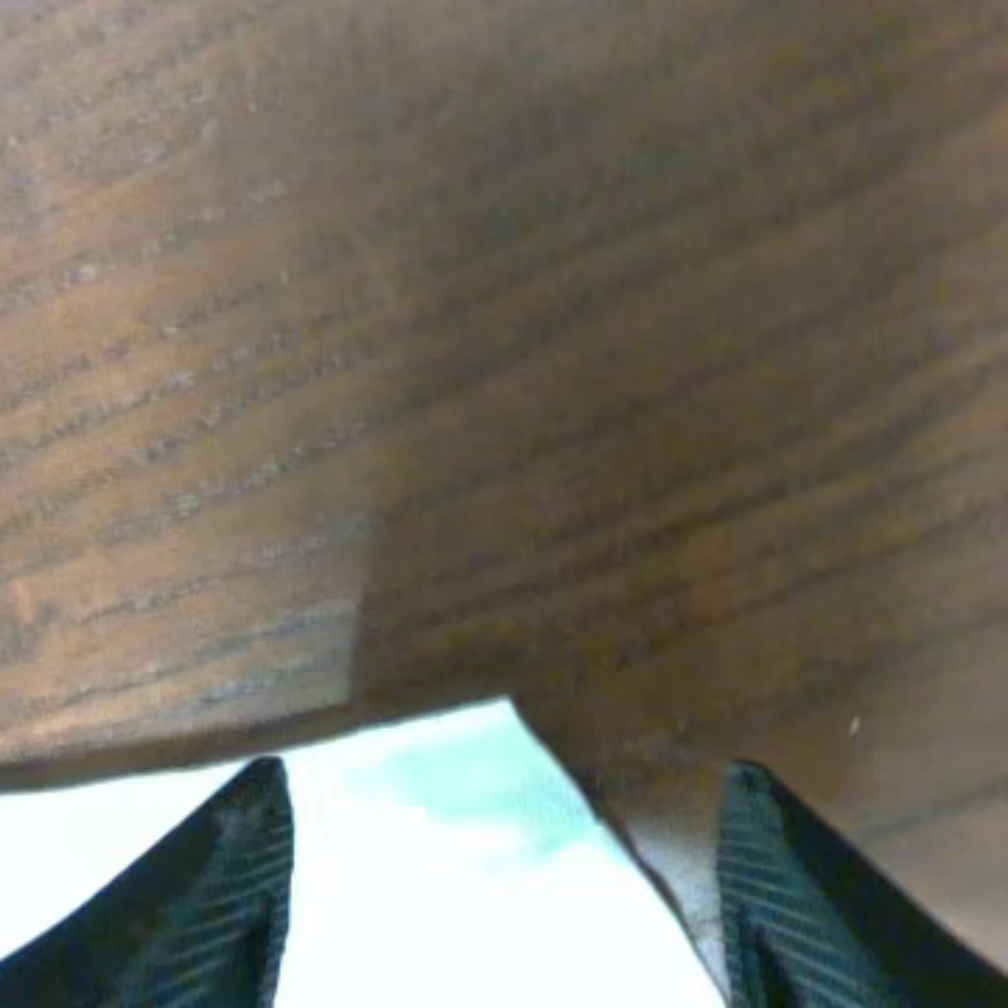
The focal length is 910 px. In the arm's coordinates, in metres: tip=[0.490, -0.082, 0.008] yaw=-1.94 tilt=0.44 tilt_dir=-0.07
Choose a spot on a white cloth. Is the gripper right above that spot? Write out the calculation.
White cloth: at (474, 900)
Spot straight below the gripper: (525, 782)
Gap right in the picture ≈ -0.006 m
Gap up in the picture ≈ -0.016 m
Picture right, in the arm's axes = (cos(yaw), sin(yaw)) = (cos(-1.94), sin(-1.94)) = (-0.361, -0.933)
Picture up, in the arm's axes = (-sin(yaw), cos(yaw)) = (0.933, -0.361)
Move = gap right * picture right + gap up * picture up = -0.006 * (-0.361, -0.933) + (-0.016) * (0.933, -0.361) = (-0.013, 0.011) m
Target = tip + move = (0.490, -0.082) + (-0.013, 0.011) = (0.477, -0.071) m
Length of the move = sqrt((-0.013)^2 + 0.011^2) = 0.017 m
Lined up (within 0.02 m)? 0.017 < 0.02, so yes
